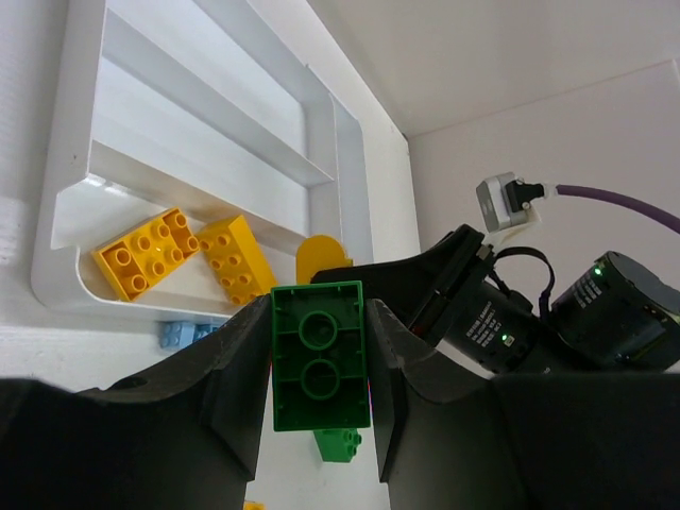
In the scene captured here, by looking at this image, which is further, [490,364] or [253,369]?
[490,364]

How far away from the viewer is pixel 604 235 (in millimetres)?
750

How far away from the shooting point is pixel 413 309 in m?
0.286

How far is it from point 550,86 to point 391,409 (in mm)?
901

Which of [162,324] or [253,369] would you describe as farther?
[162,324]

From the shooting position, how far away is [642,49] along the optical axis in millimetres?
719

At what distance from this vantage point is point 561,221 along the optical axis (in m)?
0.787

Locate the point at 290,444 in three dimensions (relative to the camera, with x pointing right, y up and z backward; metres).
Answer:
(-0.045, -0.159, -0.357)

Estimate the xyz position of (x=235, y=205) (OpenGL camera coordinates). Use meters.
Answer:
(-0.074, 0.038, -0.287)

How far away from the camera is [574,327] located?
0.865ft

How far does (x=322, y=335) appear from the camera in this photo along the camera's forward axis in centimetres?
14.4

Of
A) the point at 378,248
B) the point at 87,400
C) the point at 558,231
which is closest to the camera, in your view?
the point at 87,400

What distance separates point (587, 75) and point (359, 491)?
814 mm

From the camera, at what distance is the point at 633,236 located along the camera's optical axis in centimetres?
72.8

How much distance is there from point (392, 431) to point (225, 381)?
3.4cm

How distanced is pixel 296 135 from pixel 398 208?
0.364 meters

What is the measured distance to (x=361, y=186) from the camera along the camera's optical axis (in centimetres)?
50.3

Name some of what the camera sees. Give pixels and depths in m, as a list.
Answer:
- green lego [319,356]: 0.140 m
